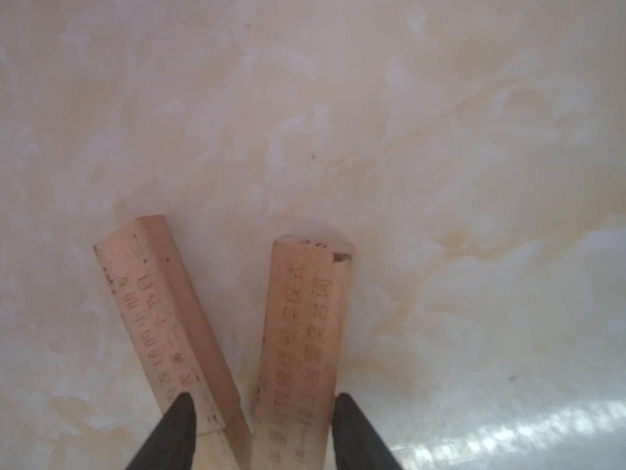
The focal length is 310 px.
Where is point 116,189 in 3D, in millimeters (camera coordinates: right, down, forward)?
(-79, -17, 114)

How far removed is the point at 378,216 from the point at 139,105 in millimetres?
95

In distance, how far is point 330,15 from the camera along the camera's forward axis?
0.096 metres

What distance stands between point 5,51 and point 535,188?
20.3 cm

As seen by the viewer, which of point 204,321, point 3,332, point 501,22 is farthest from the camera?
point 3,332

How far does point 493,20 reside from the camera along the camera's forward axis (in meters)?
0.091

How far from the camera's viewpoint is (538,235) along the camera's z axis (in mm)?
95

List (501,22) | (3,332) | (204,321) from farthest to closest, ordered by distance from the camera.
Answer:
(3,332) → (204,321) → (501,22)

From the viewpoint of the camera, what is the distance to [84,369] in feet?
0.418

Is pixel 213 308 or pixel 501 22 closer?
pixel 501 22

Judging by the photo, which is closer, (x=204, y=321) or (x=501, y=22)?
(x=501, y=22)

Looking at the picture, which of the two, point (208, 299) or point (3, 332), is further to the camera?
point (3, 332)

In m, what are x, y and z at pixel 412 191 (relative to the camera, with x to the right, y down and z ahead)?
(0.029, -0.012, 0.098)

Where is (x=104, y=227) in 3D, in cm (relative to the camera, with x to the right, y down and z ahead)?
(-8.7, -0.3, 11.7)

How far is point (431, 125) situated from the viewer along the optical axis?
9.6 cm

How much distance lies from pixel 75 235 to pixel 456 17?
0.154 metres

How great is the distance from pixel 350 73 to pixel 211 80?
47 millimetres

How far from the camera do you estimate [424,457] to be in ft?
0.354

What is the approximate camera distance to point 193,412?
88 mm

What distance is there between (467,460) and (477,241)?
6.4 cm

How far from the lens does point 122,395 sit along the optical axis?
0.126 m

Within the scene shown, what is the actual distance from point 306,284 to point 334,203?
28 mm

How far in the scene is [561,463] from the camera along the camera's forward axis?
0.102 m
